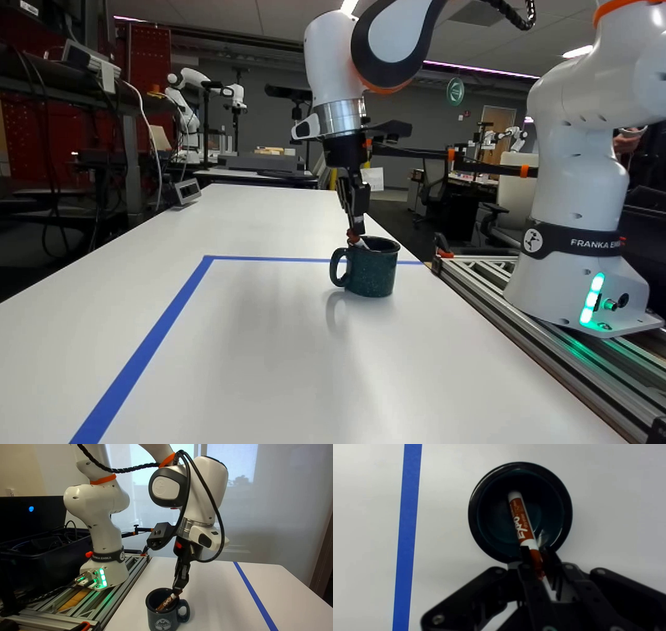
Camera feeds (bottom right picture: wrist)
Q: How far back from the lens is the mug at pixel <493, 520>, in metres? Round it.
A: 0.24 metres
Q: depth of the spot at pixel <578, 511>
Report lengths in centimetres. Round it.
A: 28 centimetres
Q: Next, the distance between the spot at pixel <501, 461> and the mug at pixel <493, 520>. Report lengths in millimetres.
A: 85 millimetres
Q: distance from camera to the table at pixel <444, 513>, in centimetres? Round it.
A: 27 centimetres
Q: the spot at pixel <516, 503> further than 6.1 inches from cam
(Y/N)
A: Y
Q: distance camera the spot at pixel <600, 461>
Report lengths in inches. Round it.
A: 11 inches
